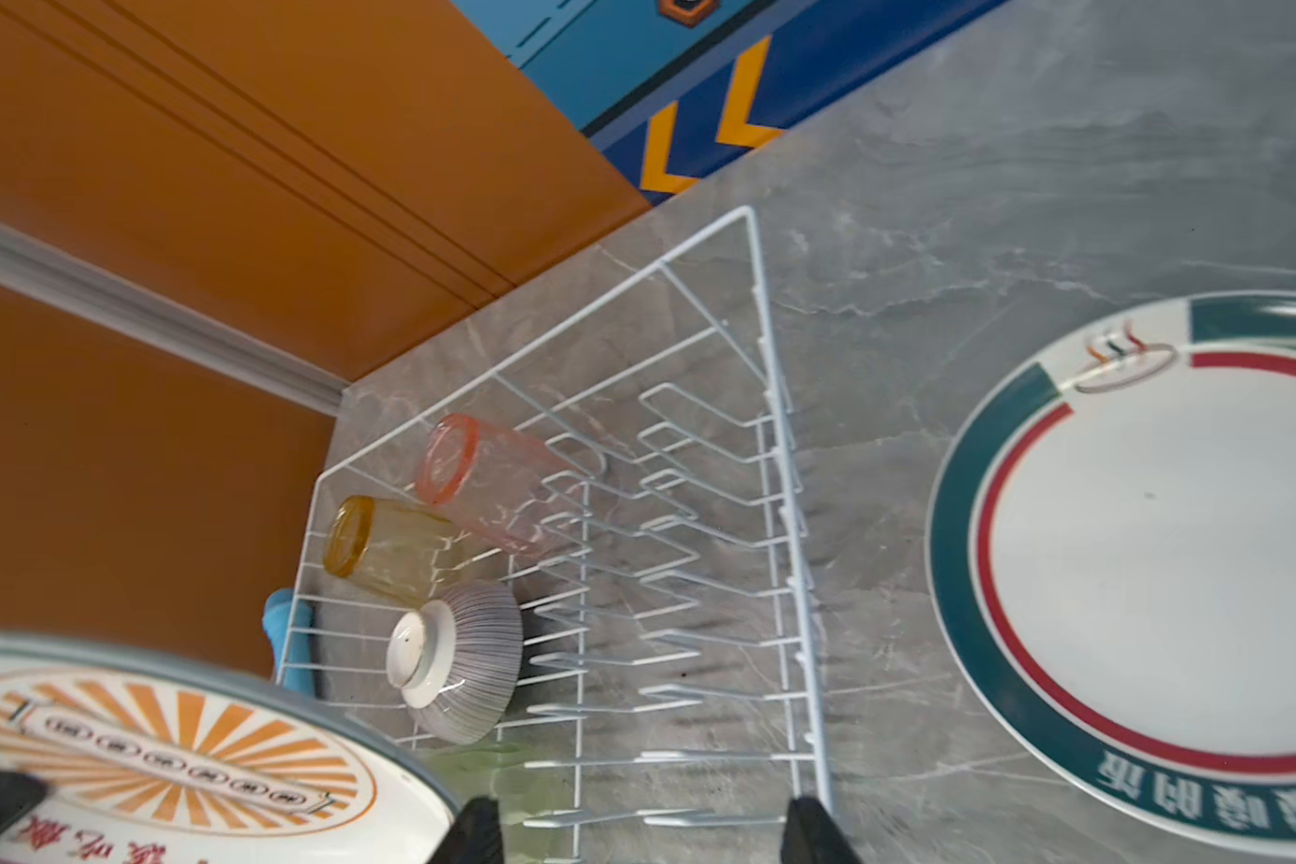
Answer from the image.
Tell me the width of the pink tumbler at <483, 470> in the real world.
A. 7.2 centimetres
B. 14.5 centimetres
A. 7.2 centimetres
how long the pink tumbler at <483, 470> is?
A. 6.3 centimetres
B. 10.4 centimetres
B. 10.4 centimetres
